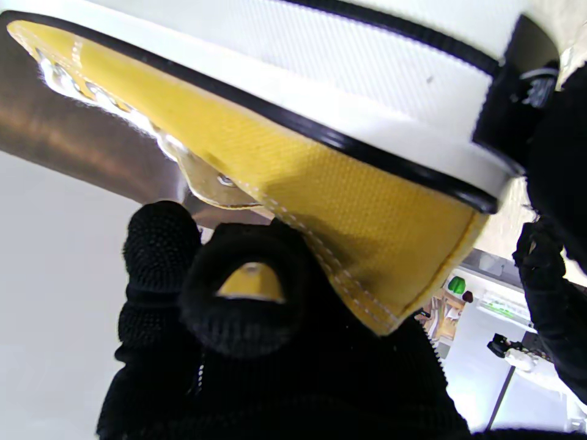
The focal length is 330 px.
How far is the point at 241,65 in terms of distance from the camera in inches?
2.57

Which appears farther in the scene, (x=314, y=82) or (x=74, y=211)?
(x=74, y=211)

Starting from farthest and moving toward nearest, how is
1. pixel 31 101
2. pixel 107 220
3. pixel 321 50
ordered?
pixel 107 220, pixel 31 101, pixel 321 50

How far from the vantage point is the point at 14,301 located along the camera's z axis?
35.8cm

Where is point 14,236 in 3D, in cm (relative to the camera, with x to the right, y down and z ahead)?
(-29.8, 1.8, 34.8)

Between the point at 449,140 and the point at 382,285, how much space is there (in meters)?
0.033

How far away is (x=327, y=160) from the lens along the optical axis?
66 mm

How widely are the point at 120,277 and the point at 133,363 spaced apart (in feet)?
1.259

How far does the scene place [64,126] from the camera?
357mm

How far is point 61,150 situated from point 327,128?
0.399 m

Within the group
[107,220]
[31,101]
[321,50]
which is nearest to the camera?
[321,50]

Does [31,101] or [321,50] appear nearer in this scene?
[321,50]

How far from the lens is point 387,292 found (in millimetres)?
76

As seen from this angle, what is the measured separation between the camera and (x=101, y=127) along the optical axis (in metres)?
0.383

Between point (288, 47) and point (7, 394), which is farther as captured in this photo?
point (7, 394)

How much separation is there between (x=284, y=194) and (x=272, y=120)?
0.61 inches

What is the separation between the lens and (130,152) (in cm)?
41.0

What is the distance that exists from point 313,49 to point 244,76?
0.014 m

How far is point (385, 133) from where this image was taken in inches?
2.43

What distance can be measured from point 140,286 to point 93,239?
363 mm

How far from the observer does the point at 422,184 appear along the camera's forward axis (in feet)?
0.212

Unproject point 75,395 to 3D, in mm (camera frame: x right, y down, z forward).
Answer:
(-279, 225, 421)

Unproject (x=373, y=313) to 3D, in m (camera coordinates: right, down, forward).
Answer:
(0.019, 0.022, 0.078)
